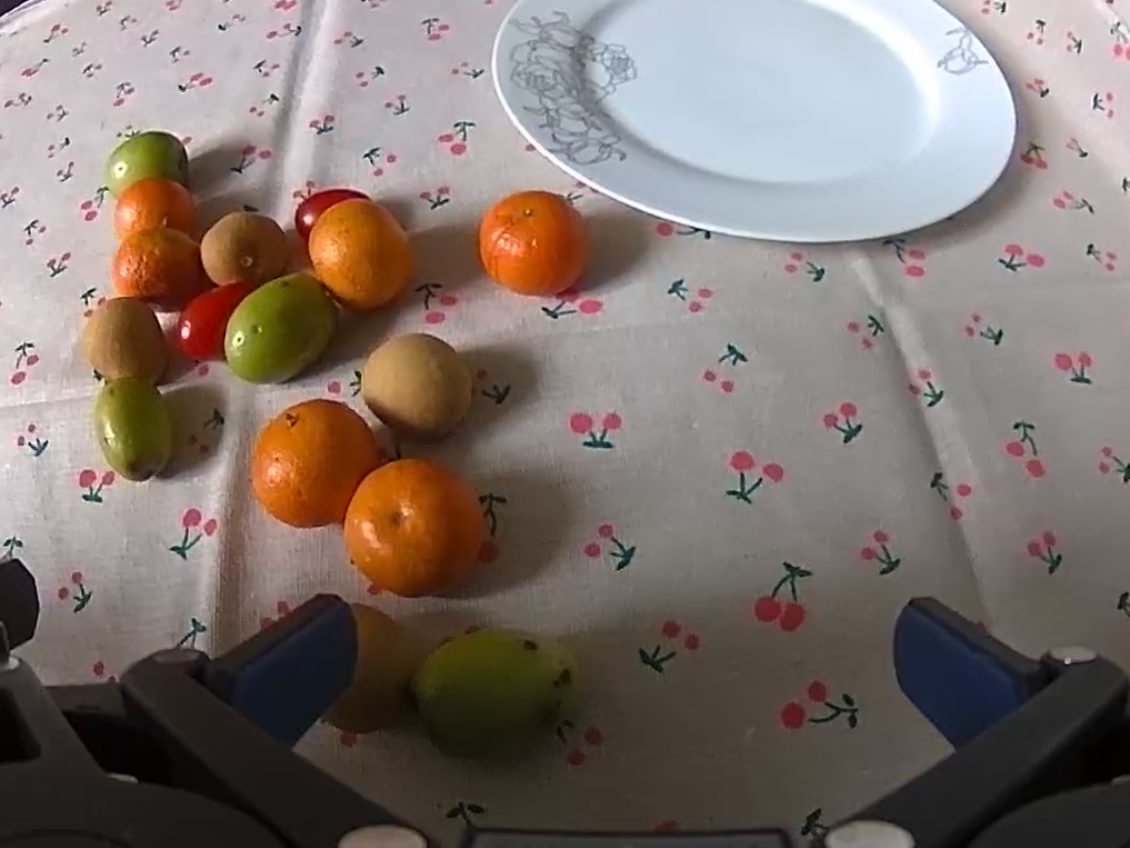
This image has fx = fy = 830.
**compared to the white plate at (725, 86), is the orange at (410, 517) closer to or farther from the camera?**
closer

**which way does the orange at (410, 517) need to move to get to the white plate at (725, 86)? left or right?**
right

**Left or right: which way does the green fruit at (280, 327) travel to reach the white plate at (725, 86) in this shot?**
right

**To get the orange at (410, 517) onto the green fruit at (280, 327), is the required image direction down or up?**
up

**As seen in the frame, should the orange at (410, 517) be carried up or down to reach the white plate at (725, 86)?**
up

**Is the width of the orange at (410, 517) under 2 in? True or false?**
True.

